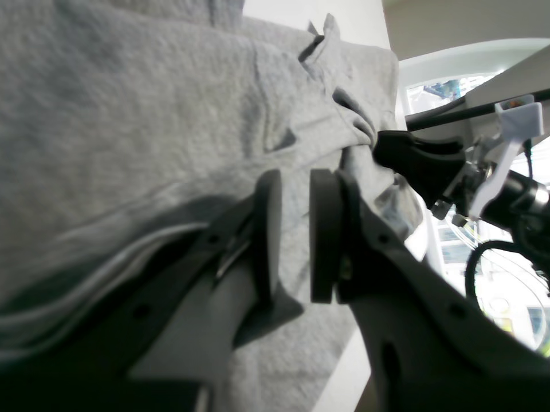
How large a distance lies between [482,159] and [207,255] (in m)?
0.30

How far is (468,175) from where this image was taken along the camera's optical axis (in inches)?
11.00

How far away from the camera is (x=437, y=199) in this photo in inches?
12.04

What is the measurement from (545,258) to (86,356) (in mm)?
357

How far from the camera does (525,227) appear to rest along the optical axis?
0.28m

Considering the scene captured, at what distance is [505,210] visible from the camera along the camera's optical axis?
28.0 centimetres

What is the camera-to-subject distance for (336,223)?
92 mm

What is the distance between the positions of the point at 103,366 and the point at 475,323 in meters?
0.07

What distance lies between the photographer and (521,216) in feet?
0.90

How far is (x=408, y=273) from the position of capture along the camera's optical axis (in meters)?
0.07

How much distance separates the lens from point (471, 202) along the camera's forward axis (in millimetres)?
274

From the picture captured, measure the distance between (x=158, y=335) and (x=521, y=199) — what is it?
1.092 ft

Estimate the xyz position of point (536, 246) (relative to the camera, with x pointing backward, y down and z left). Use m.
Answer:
(-0.271, 0.039, -0.248)

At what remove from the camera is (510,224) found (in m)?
0.28

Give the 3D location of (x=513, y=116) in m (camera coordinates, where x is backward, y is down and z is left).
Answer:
(-0.256, -0.080, -0.211)

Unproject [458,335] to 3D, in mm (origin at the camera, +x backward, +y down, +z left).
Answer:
(-54, 24, -34)
